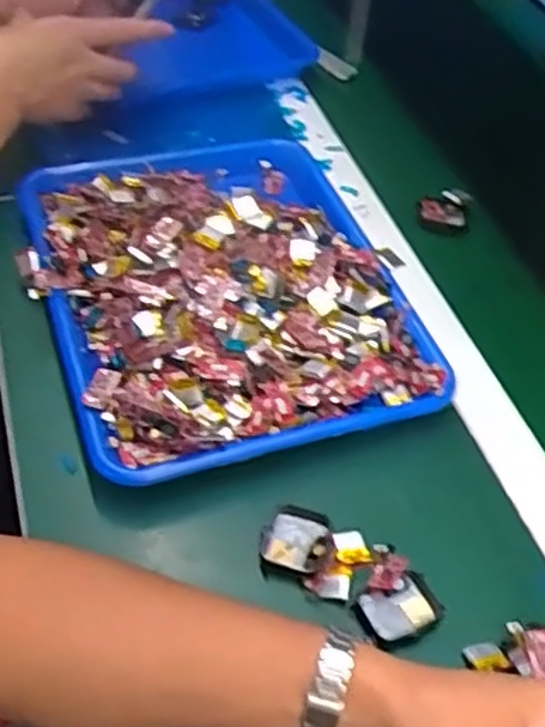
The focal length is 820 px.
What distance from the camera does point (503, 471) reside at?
540mm

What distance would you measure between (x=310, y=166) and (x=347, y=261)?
0.146 meters

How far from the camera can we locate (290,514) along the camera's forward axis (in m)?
0.496

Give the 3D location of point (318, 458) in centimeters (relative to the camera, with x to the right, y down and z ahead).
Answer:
(2.9, 5.9, 50.9)

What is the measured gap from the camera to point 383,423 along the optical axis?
1.724 feet

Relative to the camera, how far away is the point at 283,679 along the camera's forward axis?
377 millimetres

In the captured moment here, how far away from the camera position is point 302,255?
61.0 cm

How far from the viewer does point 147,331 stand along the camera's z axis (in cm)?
57.3

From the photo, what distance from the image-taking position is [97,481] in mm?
496

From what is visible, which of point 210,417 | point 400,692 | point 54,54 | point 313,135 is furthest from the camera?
point 313,135

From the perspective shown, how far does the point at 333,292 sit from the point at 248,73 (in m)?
0.332

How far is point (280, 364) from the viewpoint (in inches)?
21.83

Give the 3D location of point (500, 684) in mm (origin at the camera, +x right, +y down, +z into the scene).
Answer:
(104, 147, 369)

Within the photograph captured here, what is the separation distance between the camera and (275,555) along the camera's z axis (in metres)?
0.484

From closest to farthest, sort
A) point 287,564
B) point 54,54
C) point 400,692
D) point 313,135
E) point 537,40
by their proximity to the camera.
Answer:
1. point 400,692
2. point 287,564
3. point 54,54
4. point 313,135
5. point 537,40

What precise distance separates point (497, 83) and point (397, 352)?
0.944 m

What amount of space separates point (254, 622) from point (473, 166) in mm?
1311

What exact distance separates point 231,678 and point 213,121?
1.850ft

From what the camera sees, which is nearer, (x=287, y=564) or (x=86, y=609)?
(x=86, y=609)

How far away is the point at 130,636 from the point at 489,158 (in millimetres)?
1346

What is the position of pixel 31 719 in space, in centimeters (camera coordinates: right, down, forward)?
(-11.6, 17.1, 39.7)

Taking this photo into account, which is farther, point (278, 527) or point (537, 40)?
point (537, 40)
